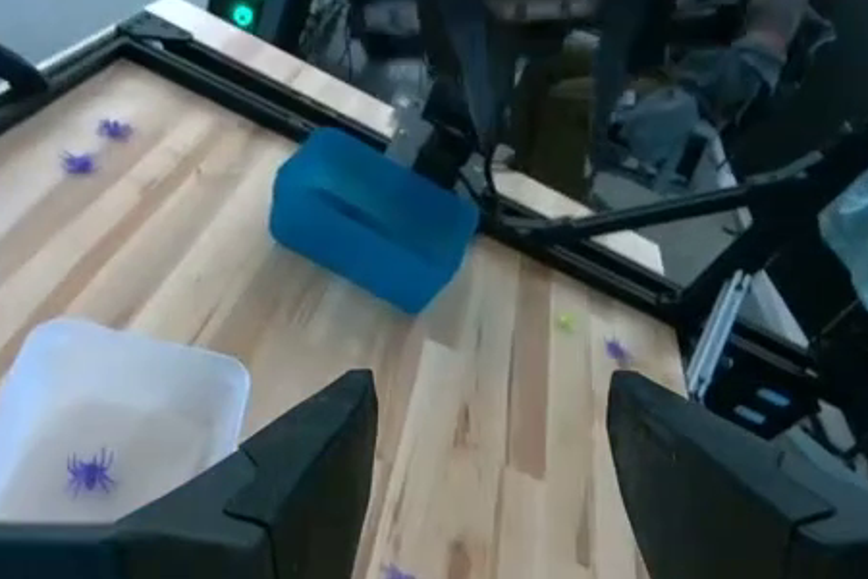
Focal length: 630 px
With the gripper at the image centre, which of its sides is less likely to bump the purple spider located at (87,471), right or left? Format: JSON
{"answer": "right"}
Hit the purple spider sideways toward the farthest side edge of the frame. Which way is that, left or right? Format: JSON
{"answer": "right"}
